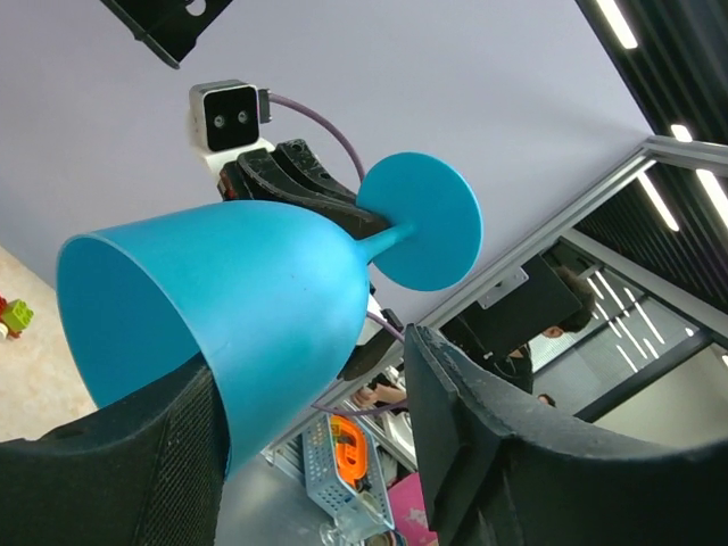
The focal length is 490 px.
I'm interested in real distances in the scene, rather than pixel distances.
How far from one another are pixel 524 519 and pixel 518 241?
2.969ft

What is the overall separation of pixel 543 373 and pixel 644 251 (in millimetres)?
1404

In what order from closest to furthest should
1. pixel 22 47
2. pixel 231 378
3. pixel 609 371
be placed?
pixel 231 378, pixel 22 47, pixel 609 371

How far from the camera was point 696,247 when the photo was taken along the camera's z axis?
3.678 metres

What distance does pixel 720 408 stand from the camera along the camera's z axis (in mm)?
3778

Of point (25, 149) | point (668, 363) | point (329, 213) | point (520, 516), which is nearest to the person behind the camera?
point (520, 516)

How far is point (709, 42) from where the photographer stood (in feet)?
7.495

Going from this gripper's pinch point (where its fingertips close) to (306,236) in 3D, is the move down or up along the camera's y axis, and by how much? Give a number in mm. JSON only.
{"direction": "up", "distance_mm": 32}

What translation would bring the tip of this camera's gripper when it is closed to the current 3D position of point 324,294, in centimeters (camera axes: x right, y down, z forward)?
(-0.1, -1.3, 0.8)

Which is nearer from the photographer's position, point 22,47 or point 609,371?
point 22,47

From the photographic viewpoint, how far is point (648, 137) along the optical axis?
2.868 ft

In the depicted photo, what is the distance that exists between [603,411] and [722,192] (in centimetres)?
205.1

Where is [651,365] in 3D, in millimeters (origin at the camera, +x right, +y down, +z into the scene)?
(2331, 756, 4159)

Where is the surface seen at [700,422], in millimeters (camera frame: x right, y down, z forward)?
(2486, 1111, 3807)

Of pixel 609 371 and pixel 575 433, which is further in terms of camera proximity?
pixel 609 371

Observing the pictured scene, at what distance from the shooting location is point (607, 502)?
0.170 ft

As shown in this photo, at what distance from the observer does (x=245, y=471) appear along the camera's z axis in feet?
2.901

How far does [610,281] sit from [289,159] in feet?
16.653

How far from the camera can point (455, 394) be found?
0.096 meters

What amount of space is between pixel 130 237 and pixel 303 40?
2.363 ft

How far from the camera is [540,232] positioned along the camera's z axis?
911 mm

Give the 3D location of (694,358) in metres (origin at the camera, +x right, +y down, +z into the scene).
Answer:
(2.604, 0.680, 4.055)

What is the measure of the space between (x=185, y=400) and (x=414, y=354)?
0.064 metres

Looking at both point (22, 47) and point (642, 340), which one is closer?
point (22, 47)

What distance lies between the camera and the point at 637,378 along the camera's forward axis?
420.0cm

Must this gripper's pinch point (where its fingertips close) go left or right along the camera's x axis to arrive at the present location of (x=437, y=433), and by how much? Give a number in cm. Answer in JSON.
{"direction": "right", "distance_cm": 2.7}

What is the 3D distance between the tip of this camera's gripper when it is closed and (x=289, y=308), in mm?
15
